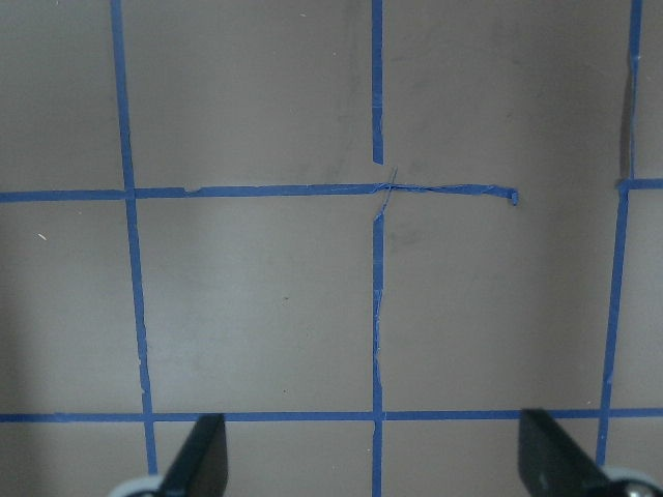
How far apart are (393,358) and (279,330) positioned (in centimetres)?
12.0

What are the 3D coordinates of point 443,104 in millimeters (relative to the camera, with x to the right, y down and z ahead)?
(104, -137, 451)

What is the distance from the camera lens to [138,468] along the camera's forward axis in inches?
20.46

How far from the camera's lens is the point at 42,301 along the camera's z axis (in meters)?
0.491

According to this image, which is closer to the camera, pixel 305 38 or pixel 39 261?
pixel 305 38

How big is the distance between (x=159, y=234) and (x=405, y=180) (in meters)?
0.248

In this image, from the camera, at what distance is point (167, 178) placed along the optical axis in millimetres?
468

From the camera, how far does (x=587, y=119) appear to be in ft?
1.476

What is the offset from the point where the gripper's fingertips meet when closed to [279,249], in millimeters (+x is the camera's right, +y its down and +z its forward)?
(-65, -59, 316)

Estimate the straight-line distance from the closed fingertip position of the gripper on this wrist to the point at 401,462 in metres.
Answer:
0.395

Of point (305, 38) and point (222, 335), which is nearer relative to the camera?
point (305, 38)

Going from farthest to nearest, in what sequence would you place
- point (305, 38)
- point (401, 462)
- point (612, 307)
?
1. point (401, 462)
2. point (612, 307)
3. point (305, 38)

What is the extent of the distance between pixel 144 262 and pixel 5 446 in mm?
265

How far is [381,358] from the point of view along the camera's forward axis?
1.619 ft

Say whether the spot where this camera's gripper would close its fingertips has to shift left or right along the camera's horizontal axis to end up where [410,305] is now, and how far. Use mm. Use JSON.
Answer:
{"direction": "right", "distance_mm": 66}

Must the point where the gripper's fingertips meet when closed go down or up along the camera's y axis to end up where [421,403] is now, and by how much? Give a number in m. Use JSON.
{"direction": "down", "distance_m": 0.102}

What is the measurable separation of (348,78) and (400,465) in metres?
0.400

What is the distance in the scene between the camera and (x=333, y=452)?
0.512 m

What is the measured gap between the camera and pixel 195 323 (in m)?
0.492

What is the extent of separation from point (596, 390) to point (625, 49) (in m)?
0.334

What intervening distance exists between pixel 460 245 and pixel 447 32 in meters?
0.199

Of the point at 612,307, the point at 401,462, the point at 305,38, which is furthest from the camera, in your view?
the point at 401,462

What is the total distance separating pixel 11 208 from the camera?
0.476 meters

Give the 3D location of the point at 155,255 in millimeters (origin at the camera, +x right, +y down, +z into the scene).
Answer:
(-177, 5, 481)

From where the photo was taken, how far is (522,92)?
0.447m

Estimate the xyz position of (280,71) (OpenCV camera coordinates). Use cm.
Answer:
(-4.9, -16.7, 44.9)

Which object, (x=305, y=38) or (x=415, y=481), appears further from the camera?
(x=415, y=481)
